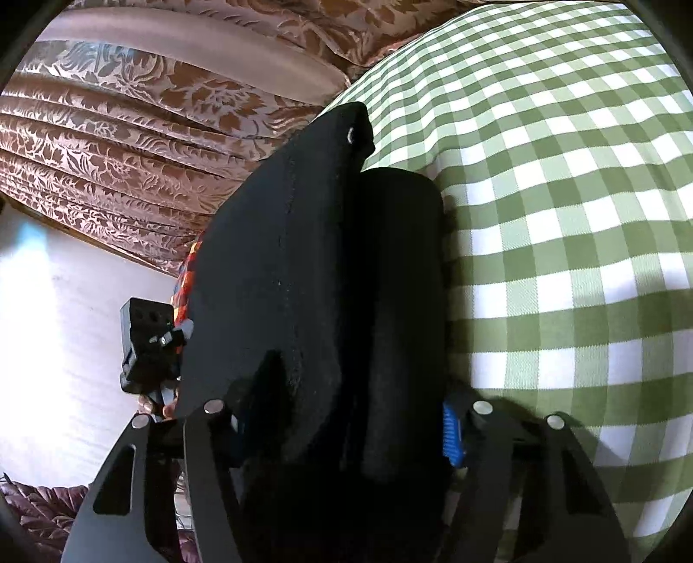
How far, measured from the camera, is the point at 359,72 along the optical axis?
0.295 metres

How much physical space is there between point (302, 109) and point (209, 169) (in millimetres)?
265

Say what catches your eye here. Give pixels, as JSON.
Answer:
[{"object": "pants", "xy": [312, 269]}]

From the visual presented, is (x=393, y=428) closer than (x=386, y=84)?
Yes

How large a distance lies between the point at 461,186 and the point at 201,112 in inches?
17.86

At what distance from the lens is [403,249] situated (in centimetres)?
9.6

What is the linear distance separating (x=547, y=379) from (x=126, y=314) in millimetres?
377

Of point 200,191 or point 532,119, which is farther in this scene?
point 200,191

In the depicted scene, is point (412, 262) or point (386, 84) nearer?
point (412, 262)

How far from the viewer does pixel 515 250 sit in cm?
9.5

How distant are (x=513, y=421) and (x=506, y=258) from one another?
6.6 cm

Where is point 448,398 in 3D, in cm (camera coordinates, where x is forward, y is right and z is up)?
(8.0, 3.5, -3.6)

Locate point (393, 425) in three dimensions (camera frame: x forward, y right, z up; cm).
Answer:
(7.3, 1.5, -4.1)

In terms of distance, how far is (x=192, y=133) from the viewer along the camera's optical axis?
37.0 centimetres

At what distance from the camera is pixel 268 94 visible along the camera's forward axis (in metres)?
0.334

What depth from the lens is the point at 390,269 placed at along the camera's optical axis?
0.093 meters

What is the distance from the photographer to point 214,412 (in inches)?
2.80

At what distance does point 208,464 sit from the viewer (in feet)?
0.168
